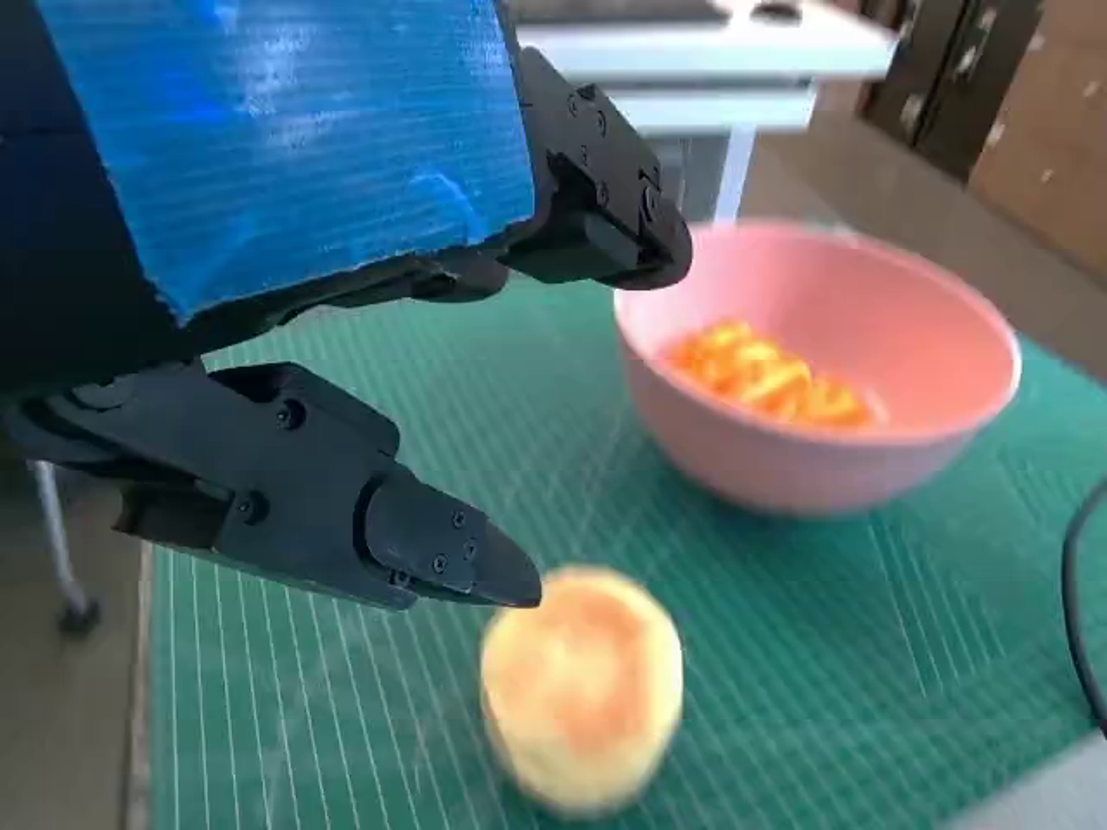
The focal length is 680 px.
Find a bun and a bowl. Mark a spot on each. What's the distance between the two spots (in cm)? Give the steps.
Bun: at (580, 689), depth ≈ 22.7 cm
Bowl: at (831, 389), depth ≈ 36.2 cm
Offset across the image ≈ 17.6 cm
Depth offset = 36.2 - 22.7 = 13.5 cm
Total distance = sqrt(offset across the image^2 + depth offset^2) = sqrt(17.6^2 + 13.5^2) = 22.2 cm
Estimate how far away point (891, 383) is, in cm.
37.5
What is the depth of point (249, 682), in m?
0.273
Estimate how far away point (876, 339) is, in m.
0.385
